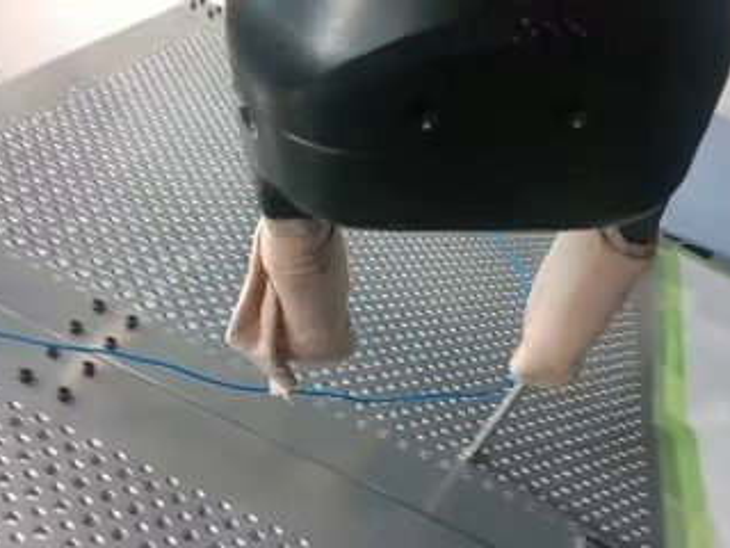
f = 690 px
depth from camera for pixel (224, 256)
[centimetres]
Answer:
69.0cm
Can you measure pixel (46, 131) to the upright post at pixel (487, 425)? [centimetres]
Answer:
53.3cm
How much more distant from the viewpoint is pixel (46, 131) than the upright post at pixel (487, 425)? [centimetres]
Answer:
15.9cm
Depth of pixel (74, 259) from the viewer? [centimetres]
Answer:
61.7cm
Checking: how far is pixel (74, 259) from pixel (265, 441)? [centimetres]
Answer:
23.7cm
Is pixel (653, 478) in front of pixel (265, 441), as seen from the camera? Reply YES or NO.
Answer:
NO
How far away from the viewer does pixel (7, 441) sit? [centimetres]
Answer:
47.2cm
